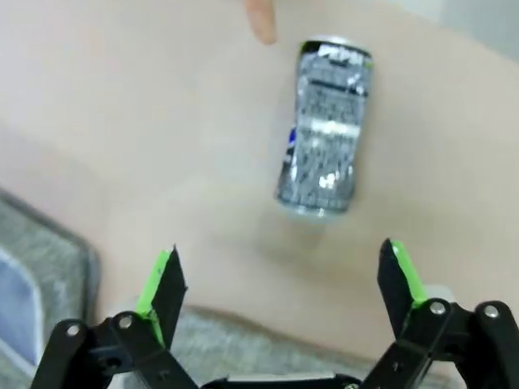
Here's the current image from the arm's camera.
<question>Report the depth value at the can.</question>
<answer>That's 8.6 in.</answer>
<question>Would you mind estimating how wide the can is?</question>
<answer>Around 1.7 in, I'd say.</answer>
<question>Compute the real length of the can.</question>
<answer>Estimated 4.2 in.</answer>
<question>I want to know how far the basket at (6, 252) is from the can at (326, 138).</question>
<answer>Around 9.9 in.</answer>
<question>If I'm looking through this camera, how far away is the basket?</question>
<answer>Close to 8.8 in.</answer>
